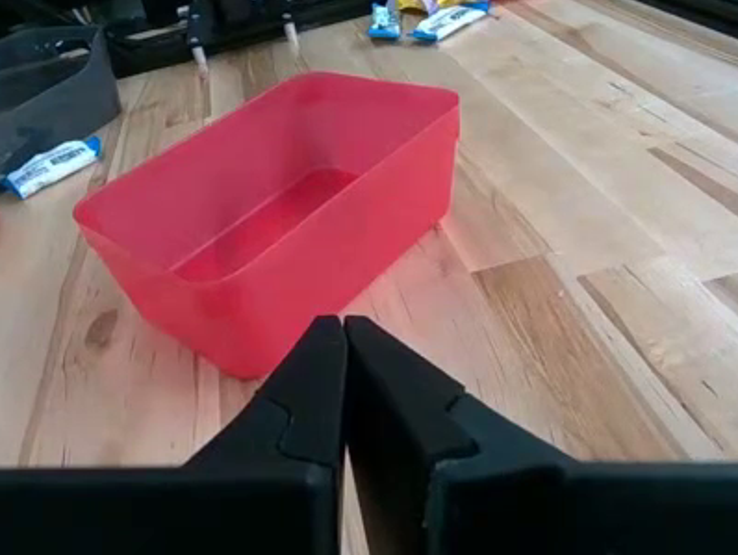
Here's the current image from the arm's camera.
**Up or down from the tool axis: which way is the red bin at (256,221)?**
down

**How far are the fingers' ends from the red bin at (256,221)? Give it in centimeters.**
about 27.8 cm

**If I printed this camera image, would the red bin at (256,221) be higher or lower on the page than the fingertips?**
higher

